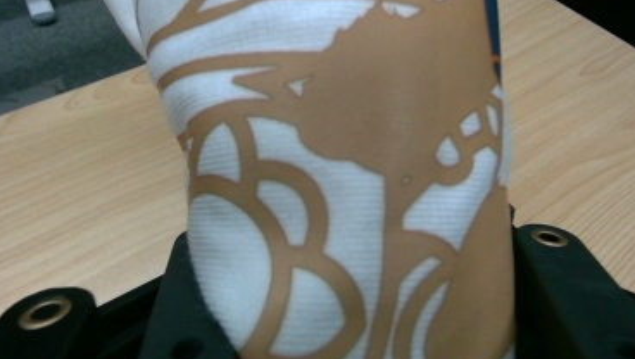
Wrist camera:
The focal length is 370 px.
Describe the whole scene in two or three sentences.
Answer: A white, ribbed item with a bold tan pattern of curves and a large solid patch fills the middle of the view. Black gripper parts with brass-coloured rings show at the lower left and right. Behind them is a light wood-grain surface, with a dark grey area in the upper left corner.
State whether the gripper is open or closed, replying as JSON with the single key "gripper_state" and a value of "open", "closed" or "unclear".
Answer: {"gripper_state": "unclear"}
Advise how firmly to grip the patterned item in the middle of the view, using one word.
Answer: Gently
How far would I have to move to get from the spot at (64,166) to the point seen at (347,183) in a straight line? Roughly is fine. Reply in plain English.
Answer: 240 millimeters
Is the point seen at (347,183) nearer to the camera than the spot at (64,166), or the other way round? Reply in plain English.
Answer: The point seen at (347,183) is the nearer one.
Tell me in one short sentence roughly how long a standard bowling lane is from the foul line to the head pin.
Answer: It is about 18 metres, or 60 feet, long.
